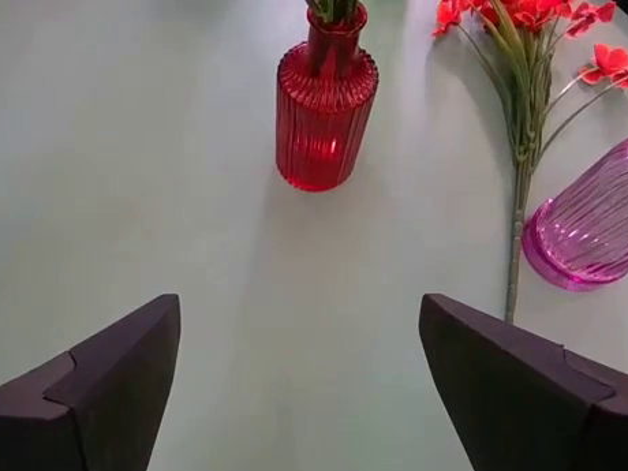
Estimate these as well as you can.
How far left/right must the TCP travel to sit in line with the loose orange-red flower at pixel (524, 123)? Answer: 18 centimeters right
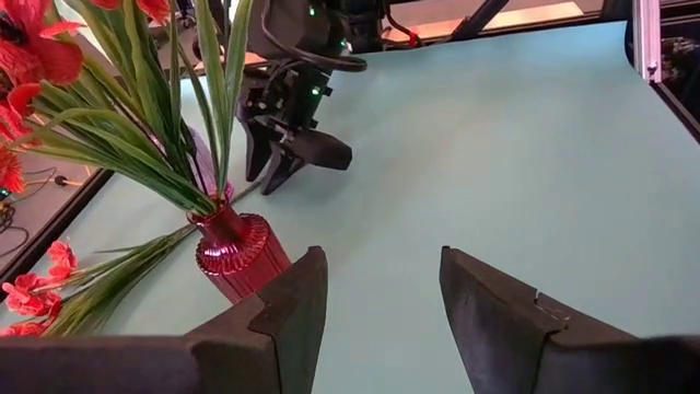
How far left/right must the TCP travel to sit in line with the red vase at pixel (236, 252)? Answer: 9 centimeters left
